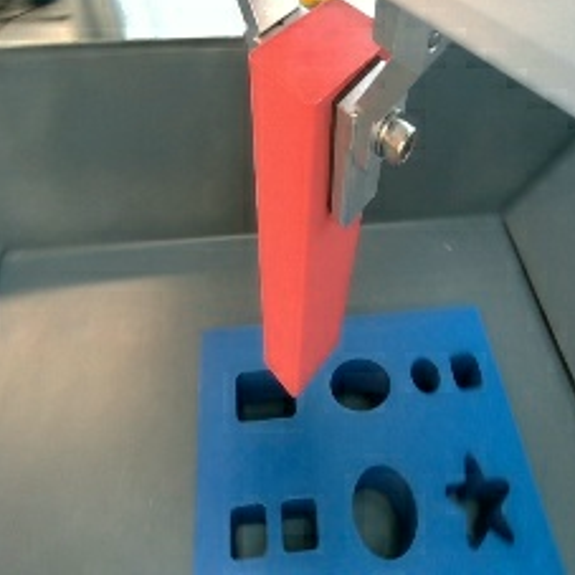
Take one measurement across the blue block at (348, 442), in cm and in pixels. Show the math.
Physical size ≈ 22.6 cm
Edge pixels: (198, 442), (520, 442)
Size in pixels = 520 - 198 = 322 px
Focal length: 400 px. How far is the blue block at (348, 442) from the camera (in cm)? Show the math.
Distance from the camera = focal length * physical size / size in pixels = 400 * 22.6 / 322 = 28.1 cm
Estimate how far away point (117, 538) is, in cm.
28.2
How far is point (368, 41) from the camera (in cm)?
11.7
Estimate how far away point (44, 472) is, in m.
0.300
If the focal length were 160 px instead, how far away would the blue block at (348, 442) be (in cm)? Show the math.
Distance from the camera = focal length * physical size / size in pixels = 160 * 22.6 / 322 = 11.2 cm
